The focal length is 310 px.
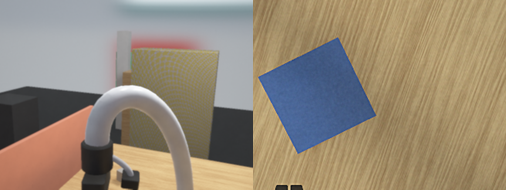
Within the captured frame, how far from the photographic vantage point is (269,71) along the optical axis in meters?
0.27

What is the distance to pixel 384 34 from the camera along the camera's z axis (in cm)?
28.9

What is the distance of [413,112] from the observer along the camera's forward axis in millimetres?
314

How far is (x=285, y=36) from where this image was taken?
0.26m

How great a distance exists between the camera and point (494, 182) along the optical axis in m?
0.35

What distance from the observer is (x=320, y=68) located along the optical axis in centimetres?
27.7
